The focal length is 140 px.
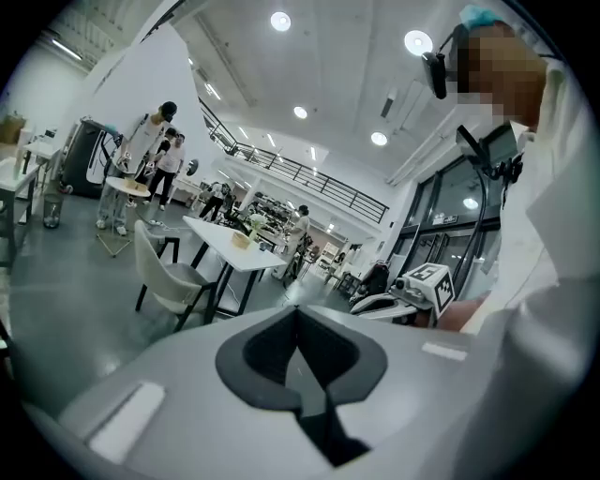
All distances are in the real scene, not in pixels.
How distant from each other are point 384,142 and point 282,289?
5.10 meters

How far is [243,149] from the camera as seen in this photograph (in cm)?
639.6

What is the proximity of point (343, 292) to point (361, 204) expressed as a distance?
338.4 cm

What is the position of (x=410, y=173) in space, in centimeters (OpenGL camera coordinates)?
(384.2, 213.3, -378.8)

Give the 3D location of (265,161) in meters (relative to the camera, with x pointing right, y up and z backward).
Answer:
(-1.442, 3.562, -6.154)

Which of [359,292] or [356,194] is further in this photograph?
[356,194]

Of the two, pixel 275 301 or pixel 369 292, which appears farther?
pixel 369 292

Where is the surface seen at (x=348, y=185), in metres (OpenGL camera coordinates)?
(2.105, 2.105, -5.360)

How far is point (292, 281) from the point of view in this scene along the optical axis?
125.42 inches

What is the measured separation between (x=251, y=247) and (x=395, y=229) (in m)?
4.35

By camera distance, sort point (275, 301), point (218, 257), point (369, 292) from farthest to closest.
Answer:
point (369, 292), point (218, 257), point (275, 301)

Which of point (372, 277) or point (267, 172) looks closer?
point (372, 277)

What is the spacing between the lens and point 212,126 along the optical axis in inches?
184.81

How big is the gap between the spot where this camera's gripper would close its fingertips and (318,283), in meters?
4.35

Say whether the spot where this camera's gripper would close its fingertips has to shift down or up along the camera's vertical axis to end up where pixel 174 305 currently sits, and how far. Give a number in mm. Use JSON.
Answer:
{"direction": "down", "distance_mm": 300}

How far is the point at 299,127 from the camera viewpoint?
5.21 meters

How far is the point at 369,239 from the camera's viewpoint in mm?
5394

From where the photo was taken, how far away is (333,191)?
5.44 m

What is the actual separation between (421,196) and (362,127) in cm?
305.9

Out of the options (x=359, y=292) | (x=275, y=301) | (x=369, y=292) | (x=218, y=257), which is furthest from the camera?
(x=359, y=292)

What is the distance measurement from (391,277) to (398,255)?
0.67 metres

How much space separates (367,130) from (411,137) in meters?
1.52

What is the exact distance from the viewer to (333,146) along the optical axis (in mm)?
5300

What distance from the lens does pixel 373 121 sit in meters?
3.48

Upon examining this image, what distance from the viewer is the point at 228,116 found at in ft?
19.24

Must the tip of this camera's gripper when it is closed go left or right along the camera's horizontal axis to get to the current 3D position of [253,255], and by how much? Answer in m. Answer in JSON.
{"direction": "left", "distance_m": 0.327}

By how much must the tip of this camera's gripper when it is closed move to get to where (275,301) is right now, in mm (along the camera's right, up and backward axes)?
(-325, -915, -1889)
